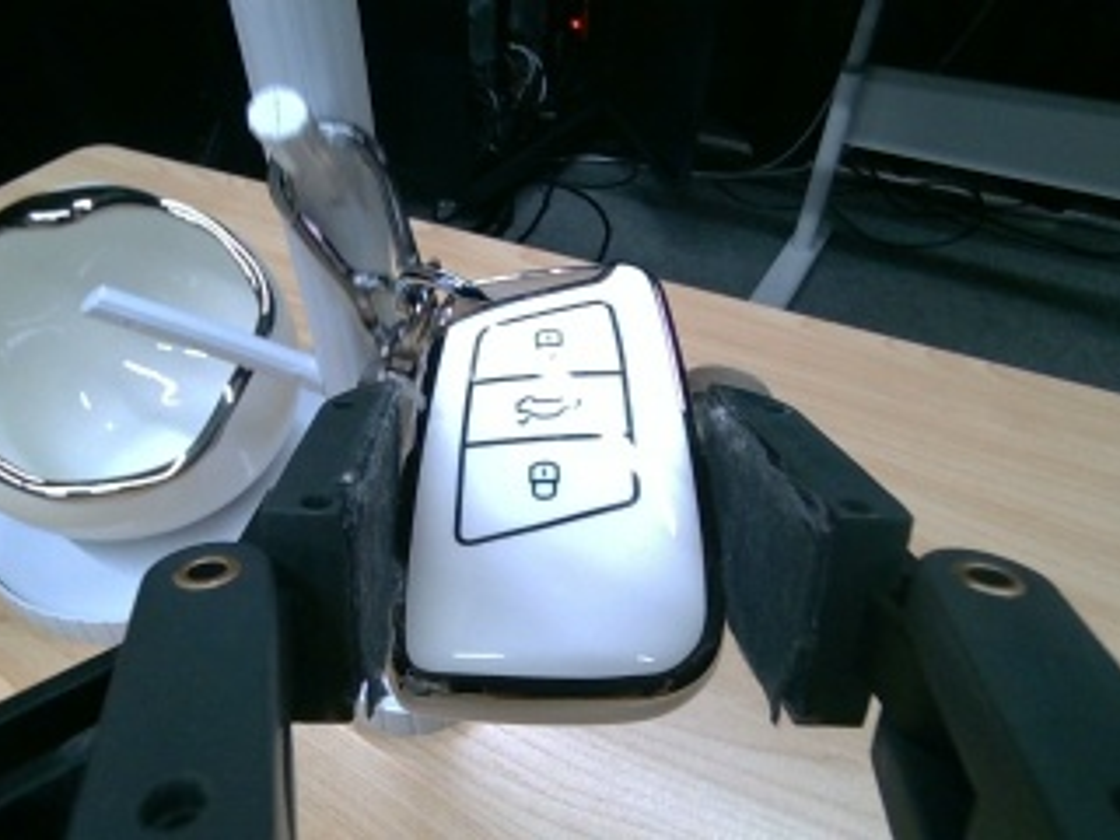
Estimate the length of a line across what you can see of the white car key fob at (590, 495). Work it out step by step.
True size ~ 3.5 cm
Edges: (418, 495), (694, 495)
Apparent size = 694 - 418 = 276 px
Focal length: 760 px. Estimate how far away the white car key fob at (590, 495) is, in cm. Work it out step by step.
Depth = focal length * true size / apparent size = 760 * 3.5 / 276 = 9.6 cm
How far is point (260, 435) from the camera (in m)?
0.282
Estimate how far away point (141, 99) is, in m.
1.482
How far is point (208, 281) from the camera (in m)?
0.311
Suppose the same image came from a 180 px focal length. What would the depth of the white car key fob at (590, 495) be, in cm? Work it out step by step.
Depth = focal length * true size / apparent size = 180 * 3.5 / 276 = 2.3 cm
